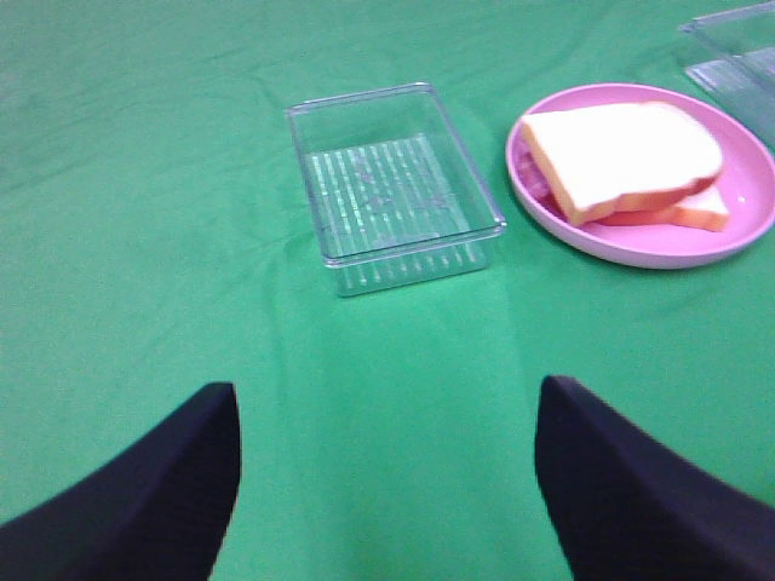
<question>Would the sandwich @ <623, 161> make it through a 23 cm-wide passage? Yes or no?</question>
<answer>Yes</answer>
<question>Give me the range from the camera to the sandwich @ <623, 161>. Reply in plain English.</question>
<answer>The z-distance from the camera to the sandwich @ <623, 161> is 18.2 in.</answer>
